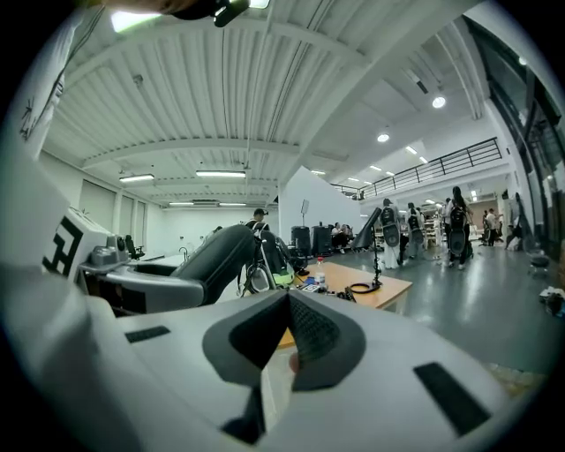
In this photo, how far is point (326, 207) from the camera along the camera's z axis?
4629 millimetres

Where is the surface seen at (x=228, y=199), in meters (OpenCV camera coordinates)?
(-2.080, -0.931, 4.623)

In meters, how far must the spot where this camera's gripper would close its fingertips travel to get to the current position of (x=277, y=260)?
0.670

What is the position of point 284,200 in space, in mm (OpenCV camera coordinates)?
(-8, -724, 4040)

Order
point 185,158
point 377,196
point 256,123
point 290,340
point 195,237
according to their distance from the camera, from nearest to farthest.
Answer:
point 290,340
point 256,123
point 185,158
point 195,237
point 377,196

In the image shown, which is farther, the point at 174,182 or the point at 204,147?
the point at 174,182

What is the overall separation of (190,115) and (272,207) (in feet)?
12.984

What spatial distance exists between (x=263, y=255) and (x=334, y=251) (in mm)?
4370

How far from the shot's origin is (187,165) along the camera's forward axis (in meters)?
2.803

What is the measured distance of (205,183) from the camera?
3.639m

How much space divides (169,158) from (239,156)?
5.640ft

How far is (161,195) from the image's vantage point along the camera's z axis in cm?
388.7

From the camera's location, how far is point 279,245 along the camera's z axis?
31.99 inches

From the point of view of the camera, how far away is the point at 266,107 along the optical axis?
153.9 cm

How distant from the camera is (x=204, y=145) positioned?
1.993m

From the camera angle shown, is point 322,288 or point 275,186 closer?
point 322,288

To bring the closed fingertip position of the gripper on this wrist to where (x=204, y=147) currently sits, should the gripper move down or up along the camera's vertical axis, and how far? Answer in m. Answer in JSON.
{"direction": "up", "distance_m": 1.450}

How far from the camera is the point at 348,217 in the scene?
198.26 inches

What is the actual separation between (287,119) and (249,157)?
113.4cm

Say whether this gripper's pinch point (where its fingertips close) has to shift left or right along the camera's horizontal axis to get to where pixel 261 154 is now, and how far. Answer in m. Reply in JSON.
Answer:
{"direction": "left", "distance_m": 0.519}

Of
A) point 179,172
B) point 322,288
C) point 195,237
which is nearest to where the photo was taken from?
point 322,288

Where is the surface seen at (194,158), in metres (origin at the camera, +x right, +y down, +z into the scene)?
(-2.103, -1.538, 2.573)

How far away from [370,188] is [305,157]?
491.7 cm

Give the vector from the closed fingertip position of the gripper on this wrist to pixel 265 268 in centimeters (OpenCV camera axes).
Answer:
(-10.4, 19.7, 61.8)

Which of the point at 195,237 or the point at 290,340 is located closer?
the point at 290,340

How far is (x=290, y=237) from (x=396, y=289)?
3429 millimetres

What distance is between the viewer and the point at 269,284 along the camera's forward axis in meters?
0.706
